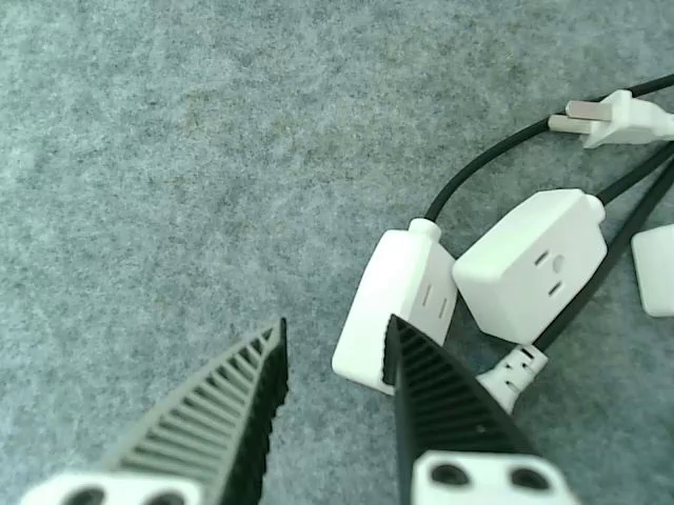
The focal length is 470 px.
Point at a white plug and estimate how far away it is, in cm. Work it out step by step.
Location: (520, 274)
Opposite edges: (475, 320), (596, 199)
Size in the image = √((596 − 475)² + (320 − 199)²) = 171 px
Actual size ≈ 5.6 cm
Depth = focal length × actual size ÷ size in the image = 470 × 5.6 ÷ 171 = 15.4 cm
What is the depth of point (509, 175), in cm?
18.4
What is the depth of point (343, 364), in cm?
14.5
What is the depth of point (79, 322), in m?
0.172
